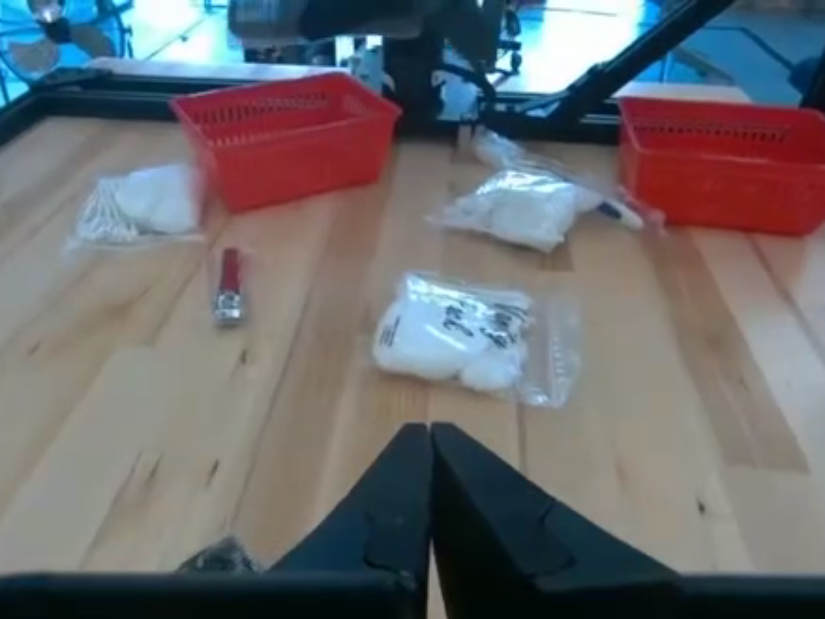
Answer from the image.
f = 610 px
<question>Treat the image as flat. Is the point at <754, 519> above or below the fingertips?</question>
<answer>Below.</answer>
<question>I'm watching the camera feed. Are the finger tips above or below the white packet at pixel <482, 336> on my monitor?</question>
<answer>Below.</answer>
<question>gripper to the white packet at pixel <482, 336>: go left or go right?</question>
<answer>Right.</answer>
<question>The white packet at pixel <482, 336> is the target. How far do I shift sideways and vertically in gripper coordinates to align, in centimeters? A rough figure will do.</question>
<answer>Right by 4 centimeters, then down by 5 centimeters.</answer>
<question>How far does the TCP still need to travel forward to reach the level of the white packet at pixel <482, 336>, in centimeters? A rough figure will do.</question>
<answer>~21 centimeters.</answer>
